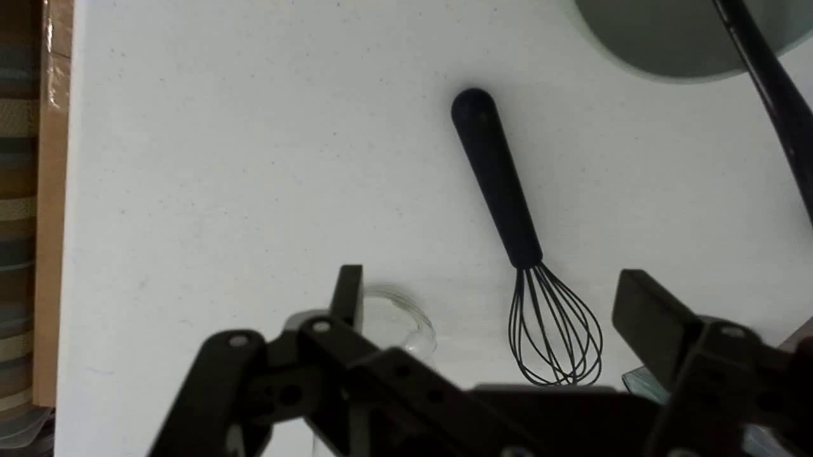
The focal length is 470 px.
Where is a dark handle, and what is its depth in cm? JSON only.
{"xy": [475, 116], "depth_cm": 24.9}
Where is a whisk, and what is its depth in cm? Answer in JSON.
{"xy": [568, 353], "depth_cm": 40.6}
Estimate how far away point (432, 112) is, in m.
0.261
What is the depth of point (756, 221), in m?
0.354
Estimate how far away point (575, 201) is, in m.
0.313
